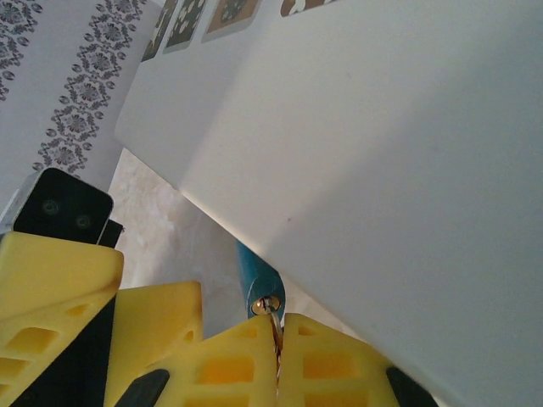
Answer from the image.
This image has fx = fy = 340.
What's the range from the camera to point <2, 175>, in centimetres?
51 centimetres.
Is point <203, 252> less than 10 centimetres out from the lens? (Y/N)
N.
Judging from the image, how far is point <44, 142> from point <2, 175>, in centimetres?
8 centimetres.
